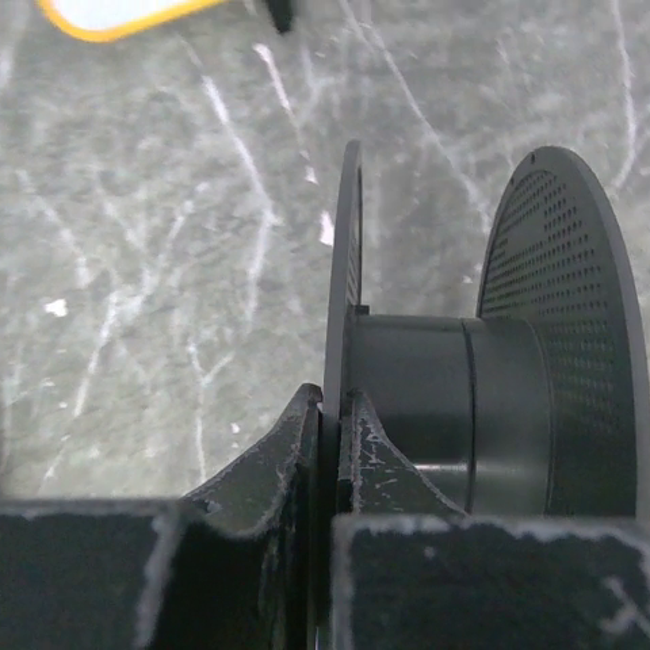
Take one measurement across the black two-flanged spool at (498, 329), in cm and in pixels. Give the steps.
Real size ≈ 7.4 cm
Endpoints: (328, 324), (642, 335)
Size in the image = √((642 - 328)² + (335 - 324)²) = 314 px
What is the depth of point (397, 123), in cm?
36.5
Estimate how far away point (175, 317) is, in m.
0.370
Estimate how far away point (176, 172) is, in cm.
36.6
